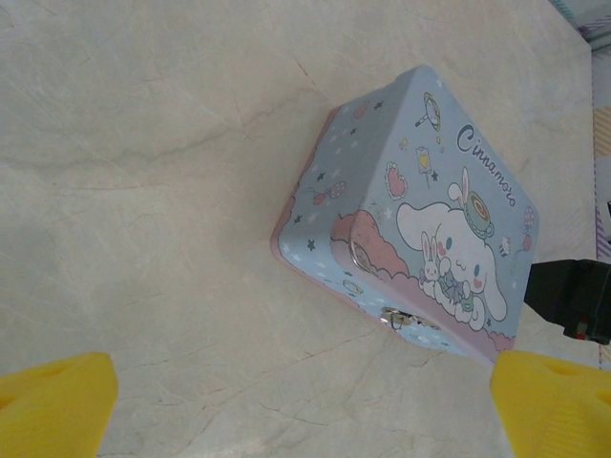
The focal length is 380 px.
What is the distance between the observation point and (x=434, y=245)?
211mm

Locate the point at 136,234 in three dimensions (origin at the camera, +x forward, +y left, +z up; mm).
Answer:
(188, 82, -2)

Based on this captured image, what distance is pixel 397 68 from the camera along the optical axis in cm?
31.7

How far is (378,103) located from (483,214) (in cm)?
10.0

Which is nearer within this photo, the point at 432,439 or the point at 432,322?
the point at 432,322

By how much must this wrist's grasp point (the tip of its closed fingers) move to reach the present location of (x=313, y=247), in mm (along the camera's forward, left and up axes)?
(105, -6, 26)

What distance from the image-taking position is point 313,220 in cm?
20.4

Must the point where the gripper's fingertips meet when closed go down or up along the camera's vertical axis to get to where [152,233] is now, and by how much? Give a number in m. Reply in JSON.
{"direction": "up", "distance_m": 0.034}

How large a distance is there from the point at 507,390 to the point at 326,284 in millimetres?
161

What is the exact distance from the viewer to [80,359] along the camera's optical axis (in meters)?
0.08

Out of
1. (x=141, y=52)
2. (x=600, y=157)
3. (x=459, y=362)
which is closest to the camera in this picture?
(x=141, y=52)

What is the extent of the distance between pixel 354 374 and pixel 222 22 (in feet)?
0.82

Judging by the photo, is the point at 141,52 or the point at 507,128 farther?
the point at 507,128

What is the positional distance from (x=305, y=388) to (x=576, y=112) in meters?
0.60

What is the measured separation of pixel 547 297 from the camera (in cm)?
33.8

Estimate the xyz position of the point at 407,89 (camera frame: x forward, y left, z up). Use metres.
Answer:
(0.204, -0.058, 0.077)

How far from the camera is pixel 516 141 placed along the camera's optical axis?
1.454ft

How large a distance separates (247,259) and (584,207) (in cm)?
58.6

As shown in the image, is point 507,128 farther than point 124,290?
Yes

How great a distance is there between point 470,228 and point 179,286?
0.18 metres

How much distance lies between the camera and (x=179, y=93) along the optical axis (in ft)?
0.67

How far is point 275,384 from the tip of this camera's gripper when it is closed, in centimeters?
15.2

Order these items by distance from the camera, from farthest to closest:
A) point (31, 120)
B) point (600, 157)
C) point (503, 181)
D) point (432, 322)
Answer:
1. point (600, 157)
2. point (503, 181)
3. point (432, 322)
4. point (31, 120)

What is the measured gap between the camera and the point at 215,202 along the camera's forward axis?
214 millimetres

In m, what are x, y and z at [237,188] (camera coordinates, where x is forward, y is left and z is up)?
(0.222, 0.037, 0.025)

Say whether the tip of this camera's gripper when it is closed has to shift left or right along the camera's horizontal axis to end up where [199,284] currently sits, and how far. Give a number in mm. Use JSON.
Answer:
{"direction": "left", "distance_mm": 56}

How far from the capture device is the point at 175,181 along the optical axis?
20.0 centimetres
